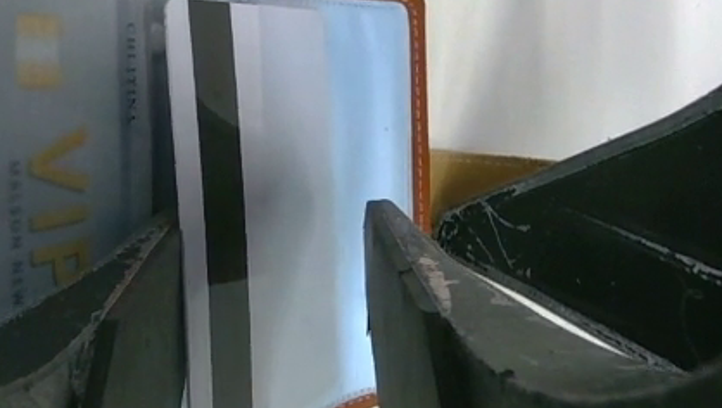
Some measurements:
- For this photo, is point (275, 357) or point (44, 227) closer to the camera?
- point (44, 227)
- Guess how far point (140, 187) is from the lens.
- 5.1 inches
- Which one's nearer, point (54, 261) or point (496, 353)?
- point (496, 353)
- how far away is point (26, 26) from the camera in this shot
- 4.3 inches
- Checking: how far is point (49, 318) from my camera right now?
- 3.4 inches
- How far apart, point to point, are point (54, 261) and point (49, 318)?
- 1.2 inches
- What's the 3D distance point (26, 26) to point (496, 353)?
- 3.3 inches
